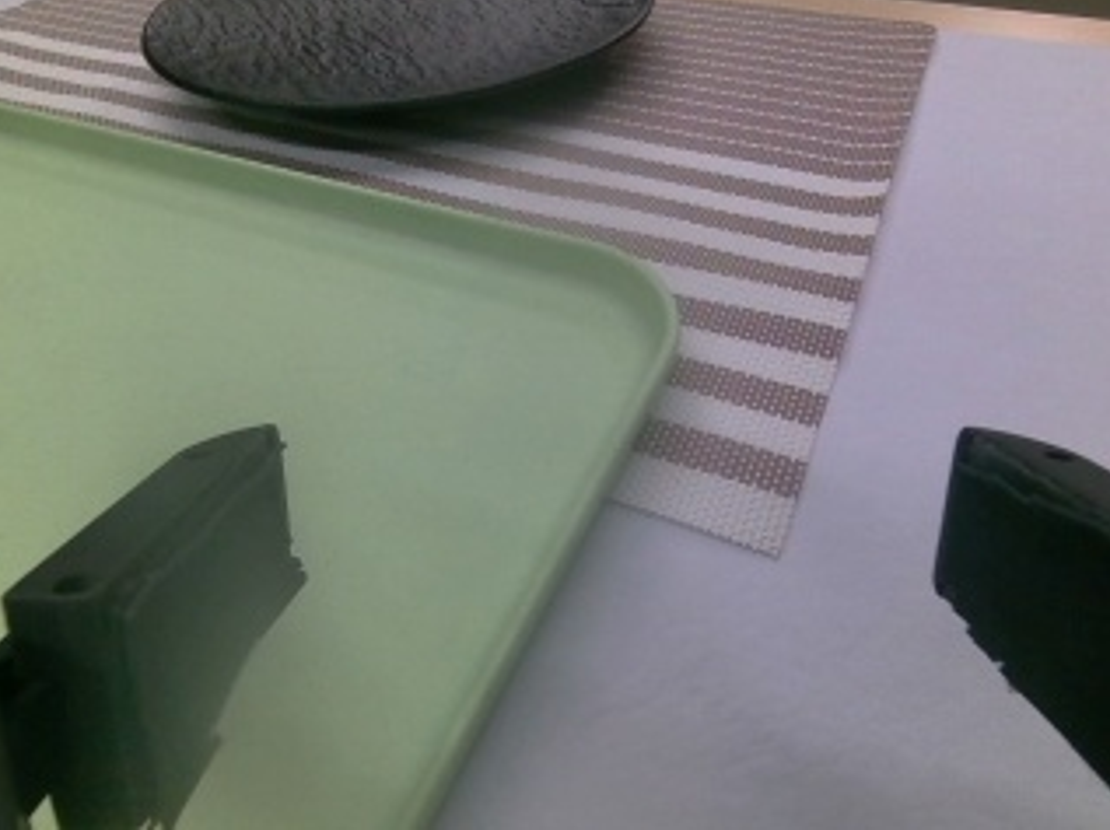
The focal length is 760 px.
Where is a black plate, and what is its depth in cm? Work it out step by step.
Position in the image: (267, 50)
Endpoints: (145, 50), (600, 50)
Size in pixels = 600 - 145 = 455 px
Physical size: about 17.4 cm
Distance = focal length * physical size / size in pixels = 760 * 17.4 / 455 = 29.1 cm
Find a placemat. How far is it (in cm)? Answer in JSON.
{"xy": [705, 152], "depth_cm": 25.6}
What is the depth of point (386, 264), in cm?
21.5
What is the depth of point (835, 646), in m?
0.136
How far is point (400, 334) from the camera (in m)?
0.194
